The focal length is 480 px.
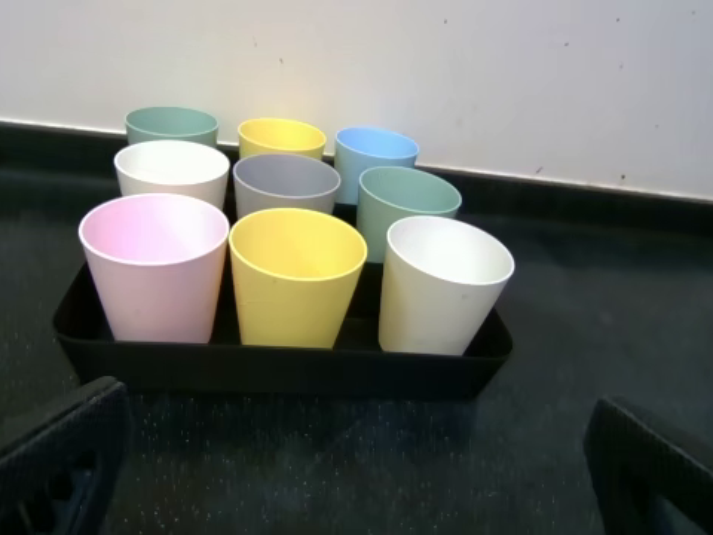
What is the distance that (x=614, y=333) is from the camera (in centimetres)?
38.8

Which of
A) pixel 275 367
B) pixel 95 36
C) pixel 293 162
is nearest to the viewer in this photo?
pixel 275 367

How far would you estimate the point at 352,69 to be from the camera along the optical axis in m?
0.42

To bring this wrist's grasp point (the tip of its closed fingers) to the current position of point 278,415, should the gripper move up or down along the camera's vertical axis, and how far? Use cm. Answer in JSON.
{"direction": "down", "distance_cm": 4.7}

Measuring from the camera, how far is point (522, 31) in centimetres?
43.0

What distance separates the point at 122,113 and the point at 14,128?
0.10 metres

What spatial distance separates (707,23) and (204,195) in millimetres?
473

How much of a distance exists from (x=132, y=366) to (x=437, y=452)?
0.17 metres

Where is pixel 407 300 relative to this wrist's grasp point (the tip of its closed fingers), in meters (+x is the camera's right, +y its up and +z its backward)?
(0.032, 0.018, -0.171)

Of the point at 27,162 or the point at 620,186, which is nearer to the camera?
the point at 27,162

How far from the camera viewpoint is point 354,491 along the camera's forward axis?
0.782 feet

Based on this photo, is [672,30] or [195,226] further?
[672,30]

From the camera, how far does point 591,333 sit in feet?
1.26

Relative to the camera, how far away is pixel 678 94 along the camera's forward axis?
1.590 feet

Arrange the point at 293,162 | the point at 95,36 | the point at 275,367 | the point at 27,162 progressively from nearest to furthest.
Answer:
the point at 275,367, the point at 293,162, the point at 95,36, the point at 27,162

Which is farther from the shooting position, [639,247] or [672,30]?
[639,247]

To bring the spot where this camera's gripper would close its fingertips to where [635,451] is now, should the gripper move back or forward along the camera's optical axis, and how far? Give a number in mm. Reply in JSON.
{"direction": "back", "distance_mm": 20}

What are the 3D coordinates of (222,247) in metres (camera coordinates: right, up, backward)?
(-0.072, 0.011, -0.255)

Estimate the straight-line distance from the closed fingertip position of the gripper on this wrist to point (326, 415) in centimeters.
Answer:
18.5

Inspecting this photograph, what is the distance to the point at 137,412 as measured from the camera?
25.3 centimetres

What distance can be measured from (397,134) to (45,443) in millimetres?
397

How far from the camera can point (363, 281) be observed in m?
0.33

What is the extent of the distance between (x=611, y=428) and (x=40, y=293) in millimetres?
348

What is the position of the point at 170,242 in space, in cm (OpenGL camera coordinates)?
(-11.2, 1.5, -28.3)

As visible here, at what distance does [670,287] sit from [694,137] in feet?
0.56

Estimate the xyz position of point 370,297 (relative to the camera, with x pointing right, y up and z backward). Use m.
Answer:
(0.009, -0.021, -0.332)

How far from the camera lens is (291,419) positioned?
26.7 cm
